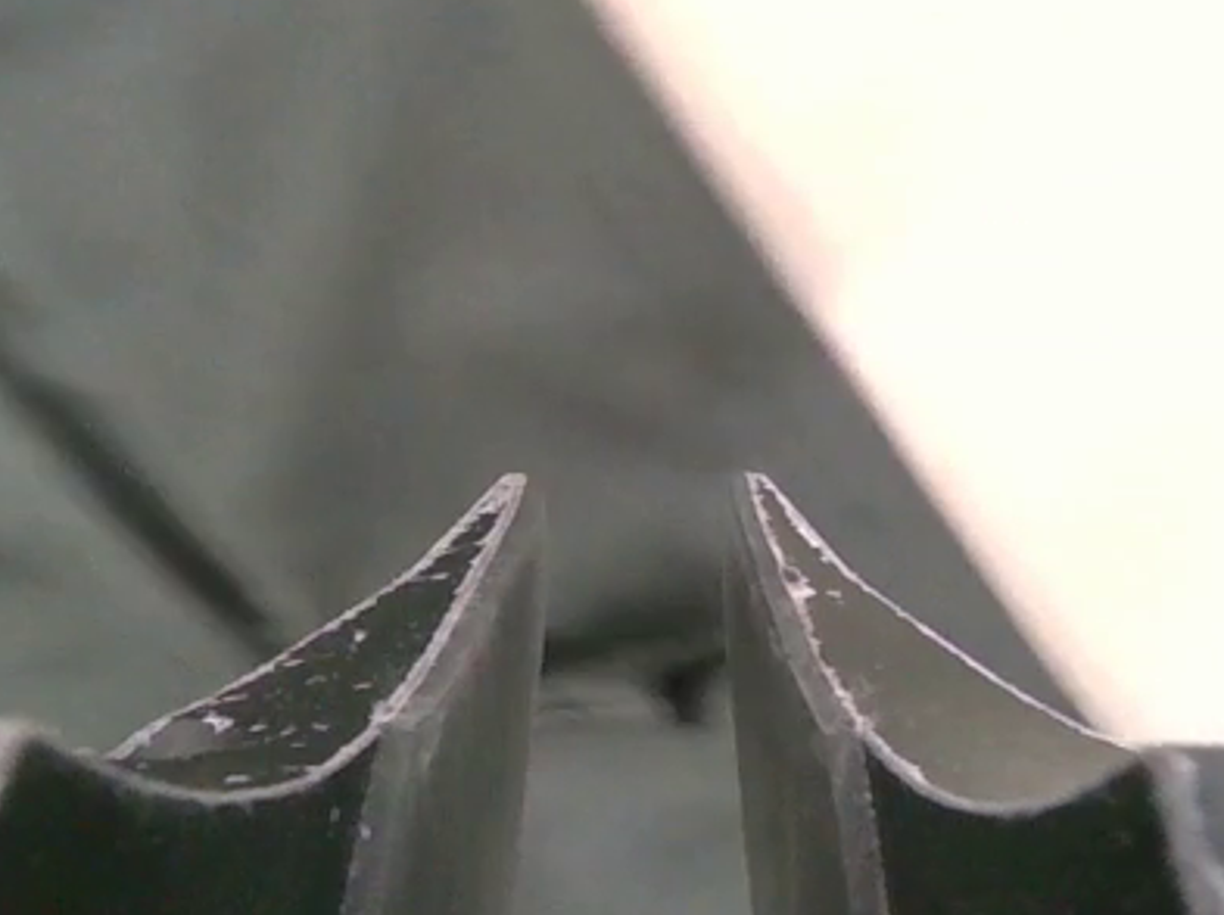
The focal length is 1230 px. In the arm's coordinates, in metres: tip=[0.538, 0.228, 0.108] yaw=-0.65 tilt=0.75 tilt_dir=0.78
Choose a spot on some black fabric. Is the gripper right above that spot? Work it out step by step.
Black fabric: pixel (175, 197)
Spot straight below the gripper: (581, 386)
Offset right in the picture ≈ -0.071 m
Offset up in the picture ≈ 0.036 m
Picture right, in the arm's axes = (cos(yaw), sin(yaw)) = (cos(-0.65), sin(-0.65)) = (0.796, -0.605)
Picture up, in the arm's axes = (-sin(yaw), cos(yaw)) = (0.605, 0.796)
Move = offset right × picture right + offset up × picture up = -0.071 × (0.796, -0.605) + 0.036 × (0.605, 0.796) = (-0.035, 0.072) m
Goal = tip + move = (0.538, 0.228) + (-0.035, 0.072) = (0.503, 0.300) m
Distance to move = √((-0.035)² + 0.072²) = 0.080 m
Lined up (within 0.02 m)? 0.080 ≥ 0.02, so no
